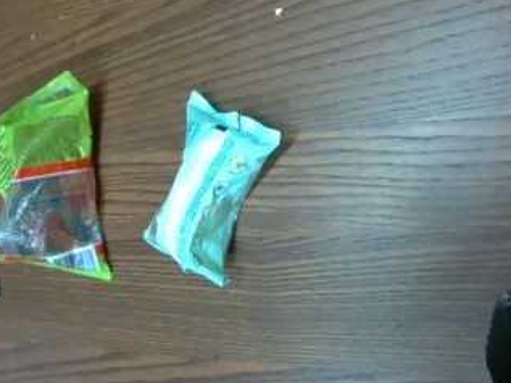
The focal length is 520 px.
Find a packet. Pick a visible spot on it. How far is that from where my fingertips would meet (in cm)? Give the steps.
Where the fingertips would meet: pixel (231, 318), depth: about 9.5 cm
Packet: pixel (231, 144), depth: about 35.6 cm
Ahead = object depth - fingertip depth = 35.6 - 9.5 = 26.1 cm
Right of the fingertips: about 0.0 cm
Down from the fingertips: about -2.3 cm
Straight-line distance = sqrt(ahead^2 + right^2 + down^2) = sqrt(26.1^2 + 0.0^2 + (-2.3)^2) = 26.2 cm
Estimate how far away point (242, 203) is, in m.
0.387
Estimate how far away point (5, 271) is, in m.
0.488
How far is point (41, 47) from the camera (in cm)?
48.0
